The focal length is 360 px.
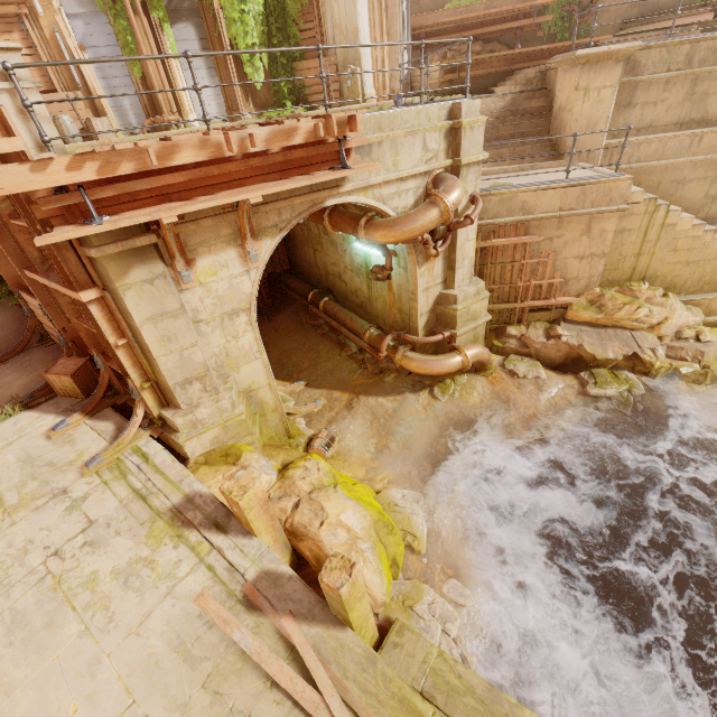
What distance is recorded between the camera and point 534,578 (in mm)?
6500

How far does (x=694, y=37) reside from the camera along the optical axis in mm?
9188

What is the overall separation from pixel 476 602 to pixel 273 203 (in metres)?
7.45

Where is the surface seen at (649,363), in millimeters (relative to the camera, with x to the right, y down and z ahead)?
(7780, 135, 9594)

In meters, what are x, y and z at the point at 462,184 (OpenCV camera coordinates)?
(2.11, -3.55, 7.31)

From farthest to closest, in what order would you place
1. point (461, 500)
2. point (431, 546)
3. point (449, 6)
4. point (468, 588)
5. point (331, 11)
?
point (449, 6)
point (331, 11)
point (461, 500)
point (431, 546)
point (468, 588)

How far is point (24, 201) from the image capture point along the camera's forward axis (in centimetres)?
445

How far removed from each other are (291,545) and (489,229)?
851 cm

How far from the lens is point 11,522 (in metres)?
5.42

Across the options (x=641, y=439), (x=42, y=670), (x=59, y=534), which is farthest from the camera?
(x=641, y=439)

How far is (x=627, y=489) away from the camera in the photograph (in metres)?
7.86

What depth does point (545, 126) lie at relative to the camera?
10945 millimetres

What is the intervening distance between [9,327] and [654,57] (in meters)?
17.9

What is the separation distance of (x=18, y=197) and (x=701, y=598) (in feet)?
40.1

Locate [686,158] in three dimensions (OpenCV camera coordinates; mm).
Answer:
(9569, -5840, 10469)

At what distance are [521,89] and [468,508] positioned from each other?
13093mm

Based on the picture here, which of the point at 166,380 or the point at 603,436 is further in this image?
the point at 603,436

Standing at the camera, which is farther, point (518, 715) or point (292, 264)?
point (292, 264)

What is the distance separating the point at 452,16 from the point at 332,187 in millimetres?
15575

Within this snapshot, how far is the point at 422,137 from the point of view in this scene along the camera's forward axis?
707 centimetres

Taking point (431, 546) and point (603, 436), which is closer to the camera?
point (431, 546)

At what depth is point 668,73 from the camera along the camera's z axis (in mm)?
9516

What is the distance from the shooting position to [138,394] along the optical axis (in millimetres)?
6348
